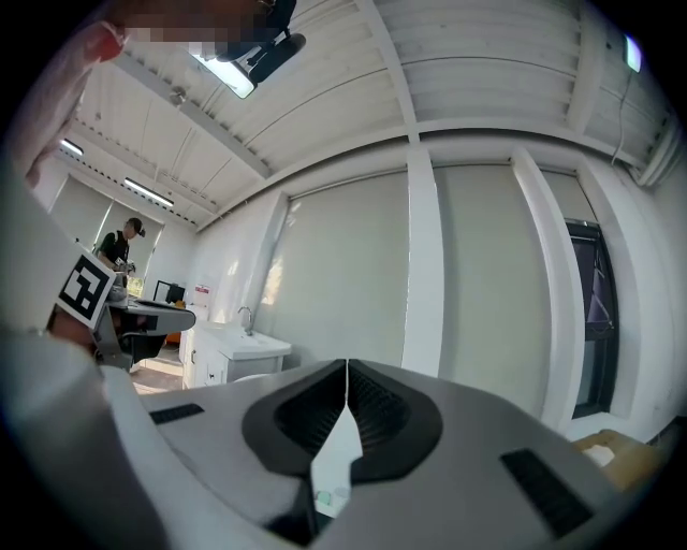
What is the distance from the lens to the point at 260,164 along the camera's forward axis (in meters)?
1.792

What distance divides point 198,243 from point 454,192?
544.8cm

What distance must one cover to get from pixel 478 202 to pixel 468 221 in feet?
0.712

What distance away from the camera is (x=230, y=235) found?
2.325m

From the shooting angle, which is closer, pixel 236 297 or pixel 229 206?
pixel 236 297

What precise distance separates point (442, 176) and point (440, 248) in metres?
0.823

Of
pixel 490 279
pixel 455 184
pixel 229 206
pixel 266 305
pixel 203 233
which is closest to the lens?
pixel 490 279

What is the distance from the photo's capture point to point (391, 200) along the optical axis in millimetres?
1352

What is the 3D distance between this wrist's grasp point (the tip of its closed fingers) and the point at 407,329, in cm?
89.5

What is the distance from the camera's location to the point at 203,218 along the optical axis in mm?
3335

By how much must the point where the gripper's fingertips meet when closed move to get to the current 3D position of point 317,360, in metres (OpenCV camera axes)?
(-0.219, 0.590, 1.105)

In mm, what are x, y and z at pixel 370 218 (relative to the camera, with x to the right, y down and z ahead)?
(223, -539, 1388)

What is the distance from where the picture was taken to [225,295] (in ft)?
5.973

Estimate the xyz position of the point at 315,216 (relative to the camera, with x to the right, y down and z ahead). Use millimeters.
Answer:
(-339, -698, 1726)

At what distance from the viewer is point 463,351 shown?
816 mm

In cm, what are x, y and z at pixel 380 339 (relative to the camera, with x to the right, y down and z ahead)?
(23.6, 41.0, 105.8)

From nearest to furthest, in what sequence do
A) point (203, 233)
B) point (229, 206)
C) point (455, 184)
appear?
point (455, 184) → point (229, 206) → point (203, 233)

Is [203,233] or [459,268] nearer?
[459,268]

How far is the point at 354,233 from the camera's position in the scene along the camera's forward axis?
4.637 ft

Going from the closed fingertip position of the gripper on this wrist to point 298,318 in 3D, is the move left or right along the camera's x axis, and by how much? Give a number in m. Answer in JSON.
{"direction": "left", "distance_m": 0.410}

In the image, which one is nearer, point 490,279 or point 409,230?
point 490,279

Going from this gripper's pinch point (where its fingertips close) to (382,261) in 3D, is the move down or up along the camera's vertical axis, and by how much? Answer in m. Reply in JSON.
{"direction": "up", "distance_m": 0.189}

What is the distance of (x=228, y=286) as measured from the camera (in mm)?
1860

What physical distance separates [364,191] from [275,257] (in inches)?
48.21

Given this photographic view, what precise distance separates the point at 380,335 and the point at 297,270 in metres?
1.002

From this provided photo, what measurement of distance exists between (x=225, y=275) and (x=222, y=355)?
1602 millimetres

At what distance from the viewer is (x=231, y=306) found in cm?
168.5
